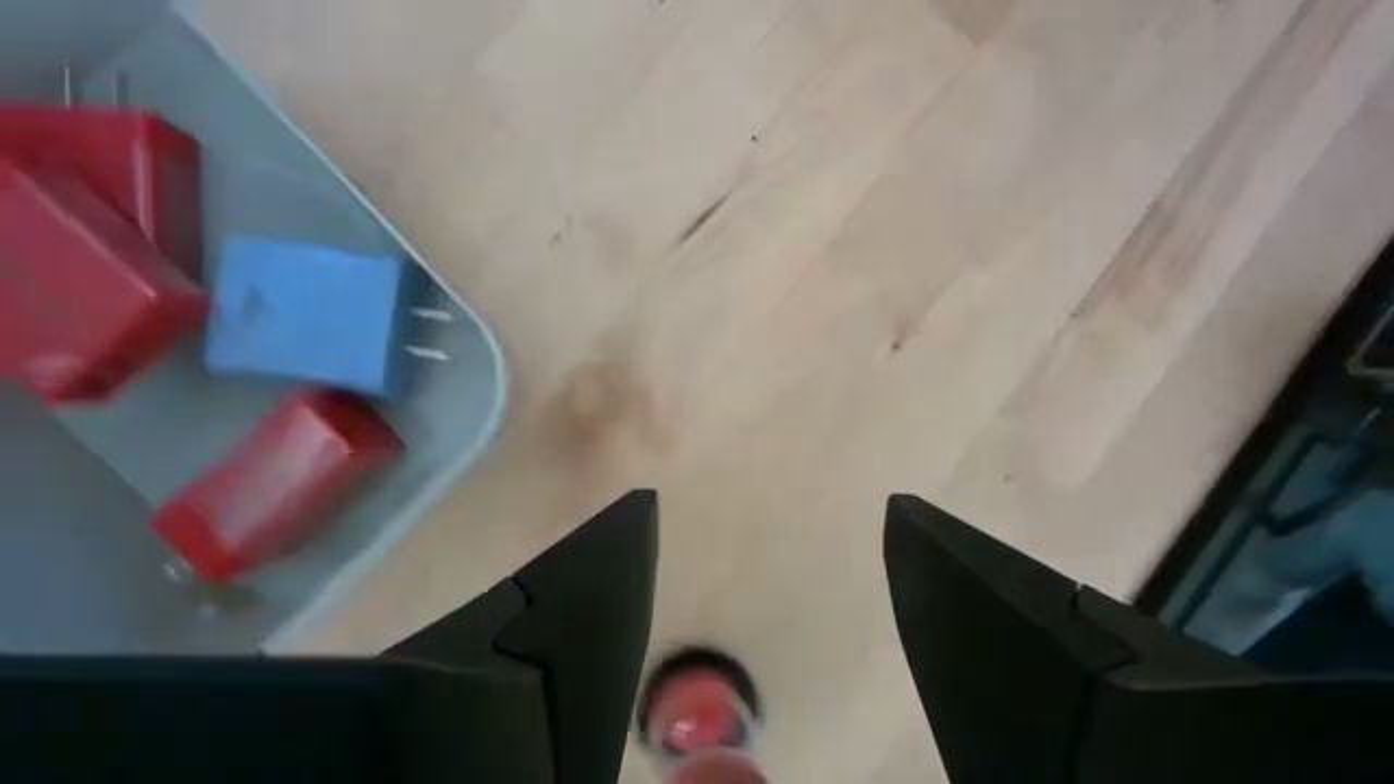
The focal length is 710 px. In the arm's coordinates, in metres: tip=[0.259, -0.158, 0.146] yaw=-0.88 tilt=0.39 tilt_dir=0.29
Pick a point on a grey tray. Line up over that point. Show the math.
Grey tray: at (99, 460)
Where the gripper would land: (666, 456)
Offset right in the picture ~ -0.192 m
Offset up in the picture ~ 0.000 m
Picture right, in the arm's axes = (cos(yaw), sin(yaw)) = (cos(-0.88), sin(-0.88)) = (0.637, -0.771)
Picture up, in the arm's axes = (-sin(yaw), cos(yaw)) = (0.771, 0.637)
Move = offset right * picture right + offset up * picture up = -0.192 * (0.637, -0.771) + 0.000 * (0.771, 0.637) = (-0.122, 0.148) m
Target = tip + move = (0.259, -0.158) + (-0.122, 0.148) = (0.137, -0.010) m
Length of the move = sqrt((-0.122)**2 + 0.148**2) = 0.192 m
Lined up before moving (within 0.02 m)? 0.192 >= 0.02, so no
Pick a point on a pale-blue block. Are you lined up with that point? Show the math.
Pale-blue block: at (312, 301)
Where the gripper would land: (666, 456)
Offset right in the picture ~ -0.114 m
Offset up in the picture ~ 0.052 m
Picture right, in the arm's axes = (cos(yaw), sin(yaw)) = (cos(-0.88), sin(-0.88)) = (0.637, -0.771)
Picture up, in the arm's axes = (-sin(yaw), cos(yaw)) = (0.771, 0.637)
Move = offset right * picture right + offset up * picture up = -0.114 * (0.637, -0.771) + 0.052 * (0.771, 0.637) = (-0.033, 0.121) m
Target = tip + move = (0.259, -0.158) + (-0.033, 0.121) = (0.226, -0.037) m
Length of the move = sqrt((-0.033)**2 + 0.121**2) = 0.125 m
Lined up (within 0.02 m)? 0.125 >= 0.02, so no
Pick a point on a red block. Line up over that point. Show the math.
Red block: at (103, 303)
Where the gripper would land: (666, 456)
Offset right in the picture ~ -0.168 m
Offset up in the picture ~ 0.048 m
Picture right, in the arm's axes = (cos(yaw), sin(yaw)) = (cos(-0.88), sin(-0.88)) = (0.637, -0.771)
Picture up, in the arm's axes = (-sin(yaw), cos(yaw)) = (0.771, 0.637)
Move = offset right * picture right + offset up * picture up = -0.168 * (0.637, -0.771) + 0.048 * (0.771, 0.637) = (-0.070, 0.160) m
Target = tip + move = (0.259, -0.158) + (-0.070, 0.160) = (0.189, 0.002) m
Length of the move = sqrt((-0.070)**2 + 0.160**2) = 0.175 m
Lined up before moving (within 0.02 m)? 0.175 >= 0.02, so no
